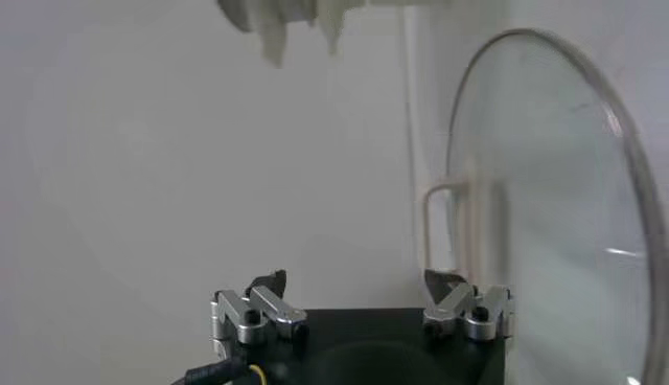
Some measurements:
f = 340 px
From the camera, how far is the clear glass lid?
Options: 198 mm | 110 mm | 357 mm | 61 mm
198 mm
